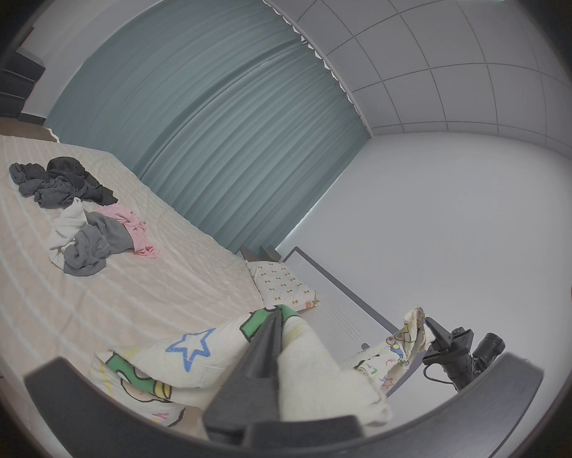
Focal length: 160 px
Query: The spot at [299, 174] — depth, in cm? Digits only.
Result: 185.7
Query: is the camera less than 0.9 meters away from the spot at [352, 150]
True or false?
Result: False.
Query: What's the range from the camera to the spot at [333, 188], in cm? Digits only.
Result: 200.7
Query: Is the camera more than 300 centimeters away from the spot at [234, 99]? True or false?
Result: False.
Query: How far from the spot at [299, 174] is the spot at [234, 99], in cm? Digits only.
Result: 108.5
